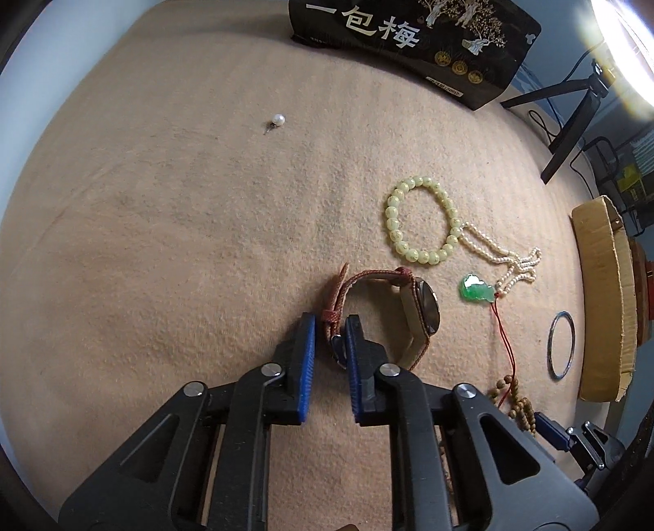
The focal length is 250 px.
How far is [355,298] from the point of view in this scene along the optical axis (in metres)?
0.131

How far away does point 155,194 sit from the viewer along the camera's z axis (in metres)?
0.121

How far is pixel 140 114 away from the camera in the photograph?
132 mm

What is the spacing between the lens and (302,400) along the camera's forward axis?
6.7 centimetres

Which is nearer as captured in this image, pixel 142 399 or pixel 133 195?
pixel 142 399

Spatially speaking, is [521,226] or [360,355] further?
[521,226]

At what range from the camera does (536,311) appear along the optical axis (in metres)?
0.159

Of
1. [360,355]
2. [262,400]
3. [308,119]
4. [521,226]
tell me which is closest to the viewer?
[262,400]

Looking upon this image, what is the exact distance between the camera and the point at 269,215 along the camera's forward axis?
0.133 metres

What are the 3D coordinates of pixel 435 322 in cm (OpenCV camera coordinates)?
(5.4, 3.2, 11.5)

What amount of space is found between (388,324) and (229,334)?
8.3cm

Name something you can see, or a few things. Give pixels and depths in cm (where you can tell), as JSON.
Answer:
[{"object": "watch", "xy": [425, 310], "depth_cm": 11.5}, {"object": "loose pearl", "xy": [278, 119], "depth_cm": 14.7}, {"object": "tan blanket", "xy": [164, 244], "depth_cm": 11.6}, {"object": "green pendant", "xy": [475, 292], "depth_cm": 14.7}, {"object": "pale green bead bracelet", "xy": [416, 220]}, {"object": "pearl strand", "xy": [506, 257]}]

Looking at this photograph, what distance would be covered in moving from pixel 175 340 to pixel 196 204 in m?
0.074

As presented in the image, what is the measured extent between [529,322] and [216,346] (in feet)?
0.744

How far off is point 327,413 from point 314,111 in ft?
0.630

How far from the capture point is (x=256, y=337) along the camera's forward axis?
0.115 metres

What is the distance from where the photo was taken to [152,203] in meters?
0.120

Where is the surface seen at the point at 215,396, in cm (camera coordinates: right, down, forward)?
(-3.6, 4.5, 6.7)
